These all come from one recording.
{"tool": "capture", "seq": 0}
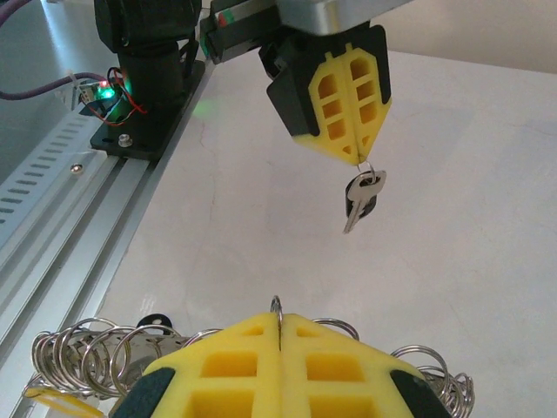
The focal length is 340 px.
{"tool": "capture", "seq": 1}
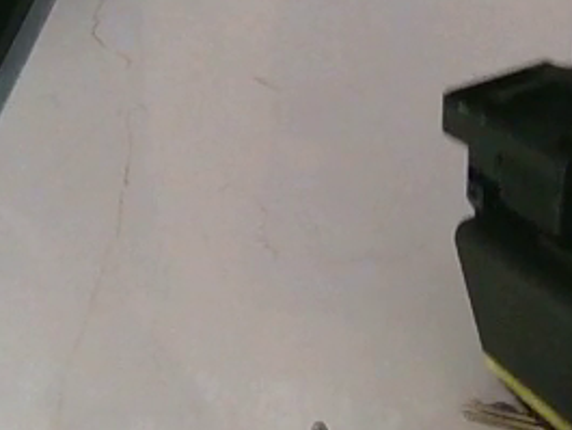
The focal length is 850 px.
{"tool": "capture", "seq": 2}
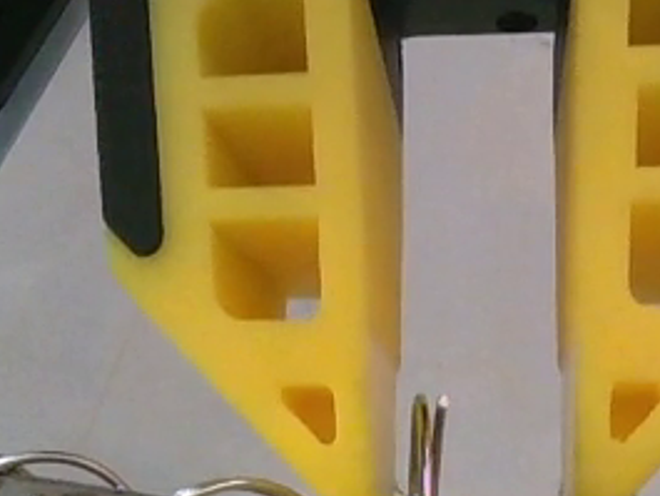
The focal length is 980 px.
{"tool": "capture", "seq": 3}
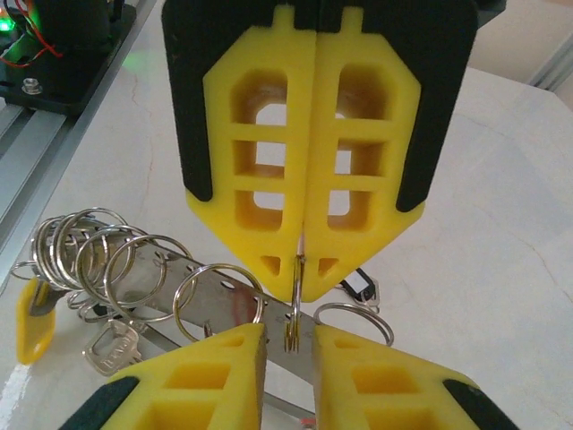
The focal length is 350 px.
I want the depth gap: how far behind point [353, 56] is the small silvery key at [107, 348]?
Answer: Approx. 11.7 cm
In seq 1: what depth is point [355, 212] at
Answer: Approx. 30.6 cm
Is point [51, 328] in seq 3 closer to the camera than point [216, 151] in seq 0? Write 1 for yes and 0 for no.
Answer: 1
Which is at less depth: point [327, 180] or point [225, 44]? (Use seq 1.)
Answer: Point [327, 180]
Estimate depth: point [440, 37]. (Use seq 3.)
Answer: Approx. 5.9 cm
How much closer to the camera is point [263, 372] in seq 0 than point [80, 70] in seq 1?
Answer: 28.1 cm
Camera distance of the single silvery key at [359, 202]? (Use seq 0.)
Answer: Approx. 20.6 cm
